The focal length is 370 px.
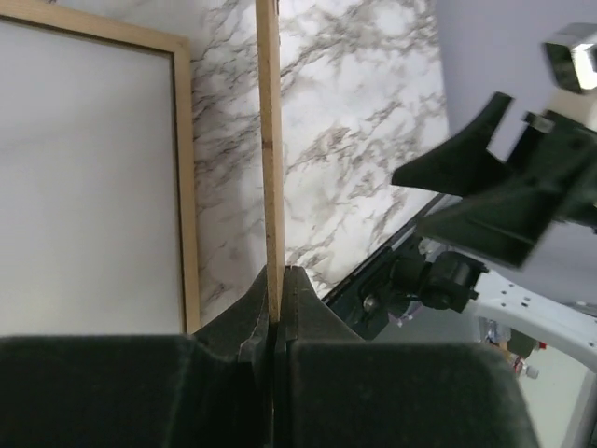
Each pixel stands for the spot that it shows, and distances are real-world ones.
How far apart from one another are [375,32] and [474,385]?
1.991ft

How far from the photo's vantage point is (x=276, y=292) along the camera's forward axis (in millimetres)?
99

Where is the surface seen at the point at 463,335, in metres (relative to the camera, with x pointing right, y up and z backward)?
(0.404, -0.267, -0.905)

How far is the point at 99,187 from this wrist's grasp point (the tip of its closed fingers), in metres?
0.246

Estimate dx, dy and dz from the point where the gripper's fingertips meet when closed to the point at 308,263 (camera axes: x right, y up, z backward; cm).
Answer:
(1.6, -3.0, -35.9)

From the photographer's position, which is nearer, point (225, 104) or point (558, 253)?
point (225, 104)

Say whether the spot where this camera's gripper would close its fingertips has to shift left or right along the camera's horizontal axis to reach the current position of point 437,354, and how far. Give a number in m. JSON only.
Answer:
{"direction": "right", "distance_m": 0.019}

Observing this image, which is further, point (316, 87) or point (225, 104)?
point (316, 87)

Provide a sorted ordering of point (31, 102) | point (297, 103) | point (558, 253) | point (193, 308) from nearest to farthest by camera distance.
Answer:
point (31, 102)
point (193, 308)
point (297, 103)
point (558, 253)

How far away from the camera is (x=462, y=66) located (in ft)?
2.240

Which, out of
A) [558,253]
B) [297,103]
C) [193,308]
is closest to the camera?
[193,308]

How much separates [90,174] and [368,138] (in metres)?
0.394

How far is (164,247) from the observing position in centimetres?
36.6

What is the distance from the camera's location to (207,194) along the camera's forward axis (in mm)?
390

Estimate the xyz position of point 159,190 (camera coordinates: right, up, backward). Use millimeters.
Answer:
(-137, 37, -355)

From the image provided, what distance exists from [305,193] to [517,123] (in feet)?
1.511

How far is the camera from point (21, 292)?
11.38 inches

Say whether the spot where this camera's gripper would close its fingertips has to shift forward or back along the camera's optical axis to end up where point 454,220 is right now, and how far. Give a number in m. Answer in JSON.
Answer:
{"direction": "forward", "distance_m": 0.111}

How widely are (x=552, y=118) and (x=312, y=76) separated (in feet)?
0.939

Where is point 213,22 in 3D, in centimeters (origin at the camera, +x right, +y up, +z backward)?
(-9.0, 21.0, -36.9)

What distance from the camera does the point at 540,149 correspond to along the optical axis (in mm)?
271

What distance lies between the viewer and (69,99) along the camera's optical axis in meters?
0.294

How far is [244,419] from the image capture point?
5.7 centimetres

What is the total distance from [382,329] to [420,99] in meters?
0.419

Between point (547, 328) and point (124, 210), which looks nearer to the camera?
point (124, 210)

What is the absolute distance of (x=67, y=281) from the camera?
1.018 feet

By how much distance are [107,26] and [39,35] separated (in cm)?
4.9
